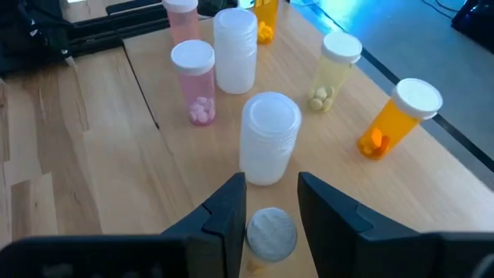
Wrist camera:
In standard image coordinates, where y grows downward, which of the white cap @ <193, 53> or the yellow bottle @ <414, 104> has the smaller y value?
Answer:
the white cap
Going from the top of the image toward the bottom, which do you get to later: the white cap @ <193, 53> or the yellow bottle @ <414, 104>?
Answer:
the yellow bottle
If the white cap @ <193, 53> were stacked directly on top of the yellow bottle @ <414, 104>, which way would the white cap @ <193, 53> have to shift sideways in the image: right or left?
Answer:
right
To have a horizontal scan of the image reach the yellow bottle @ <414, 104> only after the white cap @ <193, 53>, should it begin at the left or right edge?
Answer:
left
